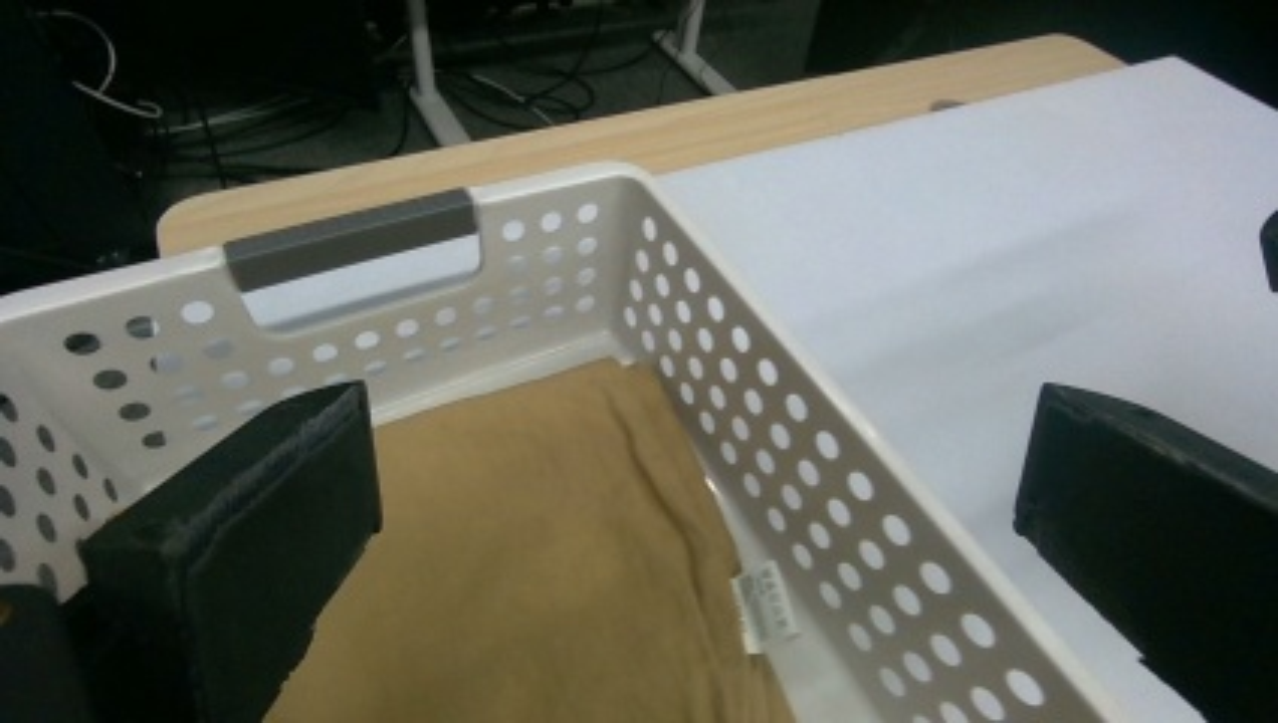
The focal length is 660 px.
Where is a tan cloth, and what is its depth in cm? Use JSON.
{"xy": [528, 607], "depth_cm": 20.4}
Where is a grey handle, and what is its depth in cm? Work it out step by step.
Location: (317, 248)
Endpoints: (229, 269), (471, 208)
Size in the image = sqrt((471 - 229)**2 + (269 - 208)**2) = 250 px
Actual size ~ 7.6 cm
Distance from the camera = focal length * actual size / size in the image = 660 * 7.6 / 250 = 20.1 cm
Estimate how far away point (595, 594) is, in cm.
20.9
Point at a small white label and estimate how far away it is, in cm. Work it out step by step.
Location: (770, 625)
Endpoints: (751, 570), (772, 639)
Size in the image = sqrt((772 - 751)**2 + (639 - 570)**2) = 72 px
Actual size ~ 2.2 cm
Distance from the camera = focal length * actual size / size in the image = 660 * 2.2 / 72 = 20.2 cm
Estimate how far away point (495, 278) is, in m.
0.248
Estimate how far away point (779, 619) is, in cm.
19.7
